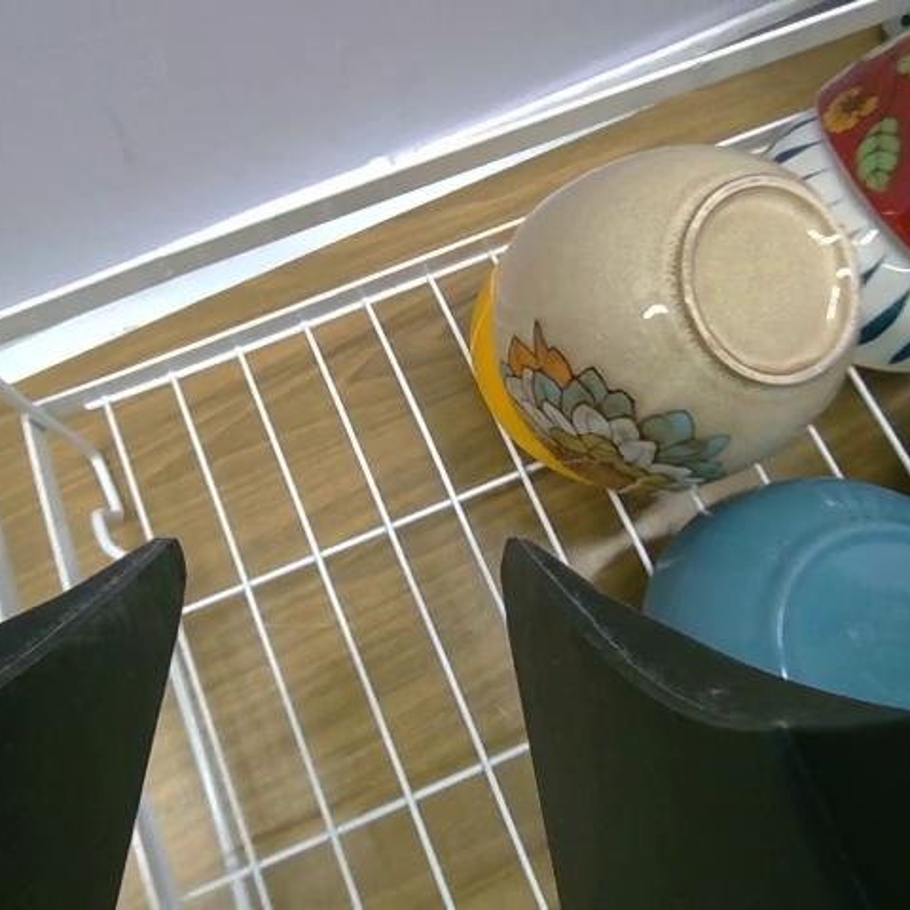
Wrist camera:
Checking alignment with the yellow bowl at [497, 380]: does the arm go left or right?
right
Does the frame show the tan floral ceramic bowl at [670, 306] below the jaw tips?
No
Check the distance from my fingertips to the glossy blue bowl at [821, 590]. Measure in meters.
0.152
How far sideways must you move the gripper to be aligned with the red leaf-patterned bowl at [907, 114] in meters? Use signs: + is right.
0.174
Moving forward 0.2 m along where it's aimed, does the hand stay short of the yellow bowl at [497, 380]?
No
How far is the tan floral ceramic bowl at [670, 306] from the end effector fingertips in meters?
0.117
